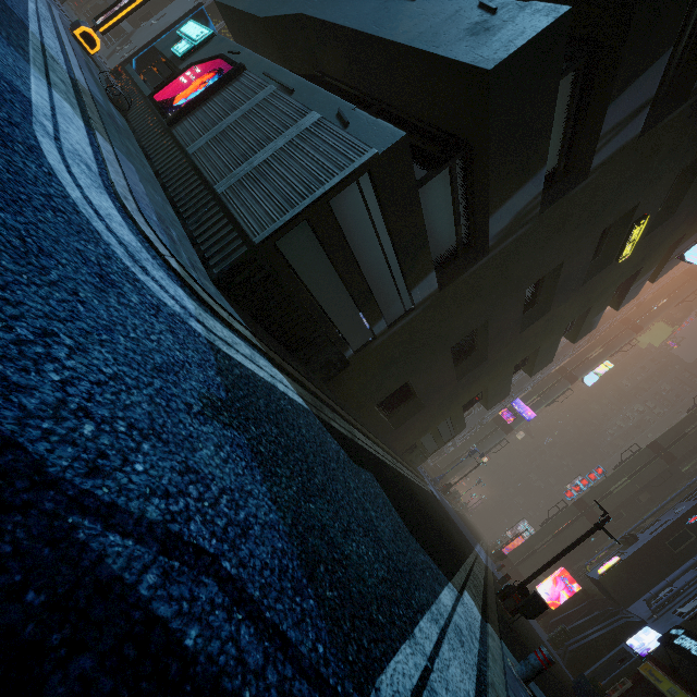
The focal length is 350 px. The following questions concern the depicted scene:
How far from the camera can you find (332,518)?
299 cm

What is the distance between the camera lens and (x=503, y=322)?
1173cm

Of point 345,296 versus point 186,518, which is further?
point 345,296

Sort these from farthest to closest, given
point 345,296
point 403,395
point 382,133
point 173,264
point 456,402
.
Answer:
1. point 456,402
2. point 403,395
3. point 345,296
4. point 382,133
5. point 173,264

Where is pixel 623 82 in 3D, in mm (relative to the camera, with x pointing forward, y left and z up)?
(6695, -5283, 5116)

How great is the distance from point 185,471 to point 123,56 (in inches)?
1265

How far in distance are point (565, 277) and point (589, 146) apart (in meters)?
5.00

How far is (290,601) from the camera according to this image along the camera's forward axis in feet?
5.66

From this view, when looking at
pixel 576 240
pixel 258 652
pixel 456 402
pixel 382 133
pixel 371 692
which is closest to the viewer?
pixel 258 652

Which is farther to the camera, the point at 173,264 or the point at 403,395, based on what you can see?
the point at 403,395

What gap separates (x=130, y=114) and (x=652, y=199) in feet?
51.9

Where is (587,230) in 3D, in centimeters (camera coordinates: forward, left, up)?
(1029, -706, 349)

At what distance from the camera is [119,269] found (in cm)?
261

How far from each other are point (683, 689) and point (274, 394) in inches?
614

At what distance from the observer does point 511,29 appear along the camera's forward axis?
5.25m

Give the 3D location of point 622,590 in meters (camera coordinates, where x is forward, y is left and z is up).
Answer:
(17.92, -14.09, -12.46)

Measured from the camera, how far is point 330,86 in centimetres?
911

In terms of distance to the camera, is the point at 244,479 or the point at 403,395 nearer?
the point at 244,479

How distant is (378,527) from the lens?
13.4 feet

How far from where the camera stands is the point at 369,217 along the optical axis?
5.74m

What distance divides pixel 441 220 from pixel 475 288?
2441 mm

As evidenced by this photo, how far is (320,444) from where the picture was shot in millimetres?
4336

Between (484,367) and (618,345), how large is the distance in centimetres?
3431
